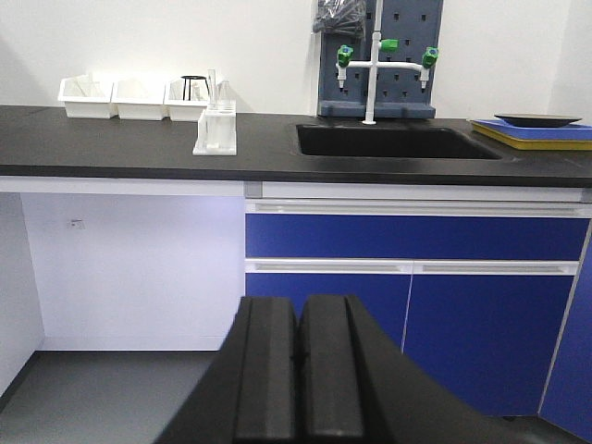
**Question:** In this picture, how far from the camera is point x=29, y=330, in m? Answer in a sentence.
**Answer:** The camera is separated from point x=29, y=330 by 1.38 m.

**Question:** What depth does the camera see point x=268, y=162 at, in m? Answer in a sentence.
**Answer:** From where the picture was taken, point x=268, y=162 is about 1.03 m away.

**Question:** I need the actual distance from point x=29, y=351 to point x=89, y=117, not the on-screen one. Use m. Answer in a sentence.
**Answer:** The real-world distance between point x=29, y=351 and point x=89, y=117 is approximately 0.73 m.

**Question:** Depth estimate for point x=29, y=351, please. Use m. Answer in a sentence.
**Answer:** The camera sees point x=29, y=351 at a depth of 1.38 m.

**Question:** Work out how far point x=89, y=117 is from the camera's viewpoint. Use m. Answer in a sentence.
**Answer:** Point x=89, y=117 is at a depth of 1.45 m.

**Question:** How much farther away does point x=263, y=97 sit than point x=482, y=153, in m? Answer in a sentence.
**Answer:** Measured from the camera, point x=263, y=97 sits behind point x=482, y=153 by 0.40 m.

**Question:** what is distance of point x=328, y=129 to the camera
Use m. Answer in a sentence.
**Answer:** The z-distance from the camera to point x=328, y=129 is 1.47 m.

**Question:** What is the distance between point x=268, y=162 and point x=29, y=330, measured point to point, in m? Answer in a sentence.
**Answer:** The estimated distance from point x=29, y=330 to point x=268, y=162 is 0.94 m.

